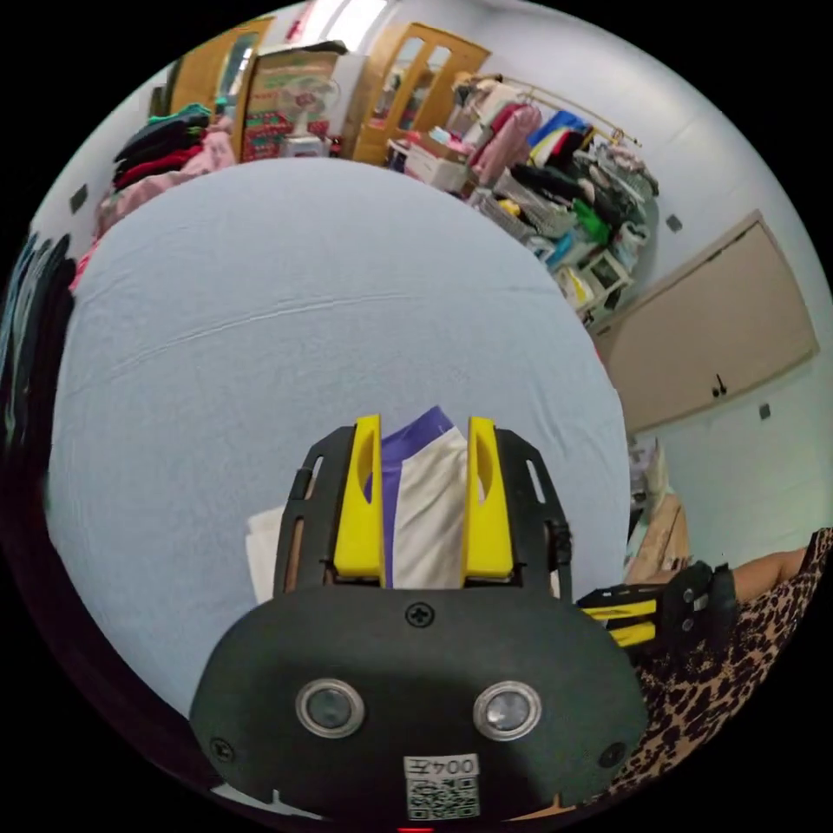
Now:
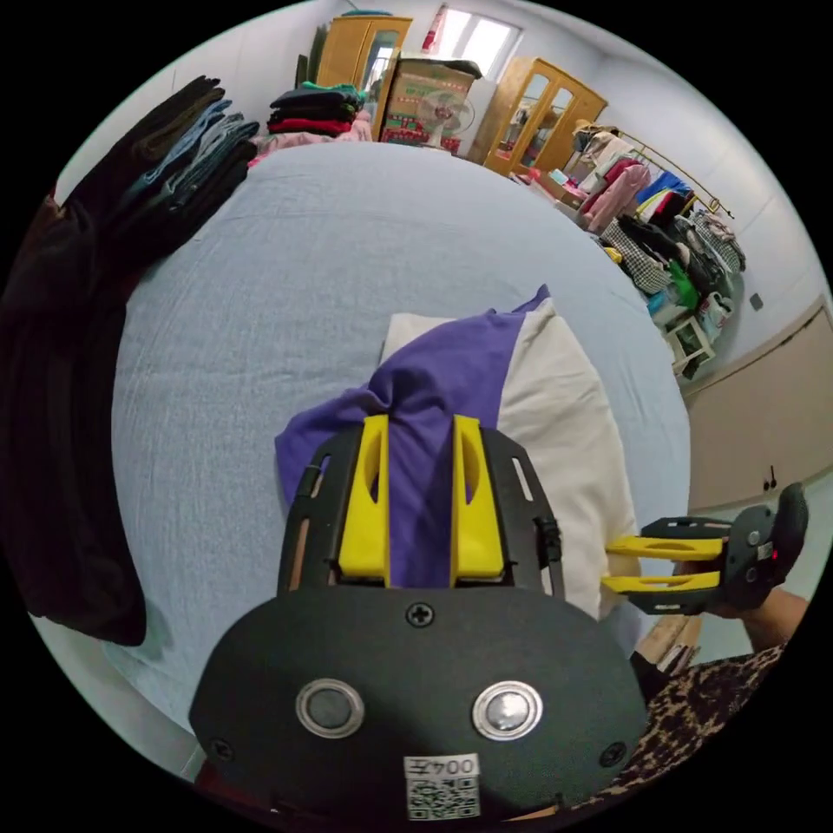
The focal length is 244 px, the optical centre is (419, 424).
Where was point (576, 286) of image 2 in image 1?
[433, 307]
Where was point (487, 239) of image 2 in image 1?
[289, 296]
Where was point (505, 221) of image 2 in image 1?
[326, 241]
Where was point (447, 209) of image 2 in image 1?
[240, 266]
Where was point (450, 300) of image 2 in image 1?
[240, 457]
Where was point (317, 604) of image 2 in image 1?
on the gripper
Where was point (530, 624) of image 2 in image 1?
on the gripper
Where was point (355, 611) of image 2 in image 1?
on the gripper
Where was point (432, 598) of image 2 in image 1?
on the gripper
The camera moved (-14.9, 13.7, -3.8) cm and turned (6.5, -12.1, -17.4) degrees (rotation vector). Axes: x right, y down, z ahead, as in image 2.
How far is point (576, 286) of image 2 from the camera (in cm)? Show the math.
Match in image 1: (433, 307)
Lens distortion: too large to triangulate
Depth ≈ 32.2 cm
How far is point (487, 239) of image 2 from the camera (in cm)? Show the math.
Match in image 1: (289, 296)
Lens distortion: too large to triangulate
Depth ≈ 29.8 cm
